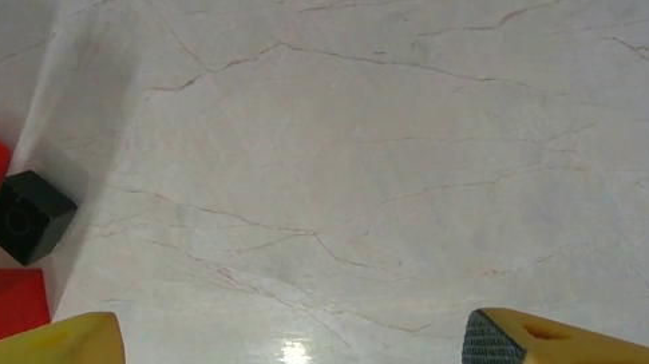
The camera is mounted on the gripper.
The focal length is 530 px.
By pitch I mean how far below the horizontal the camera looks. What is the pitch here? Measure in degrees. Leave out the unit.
75
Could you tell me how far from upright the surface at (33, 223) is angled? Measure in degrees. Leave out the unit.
81
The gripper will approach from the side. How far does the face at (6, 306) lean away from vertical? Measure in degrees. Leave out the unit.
2
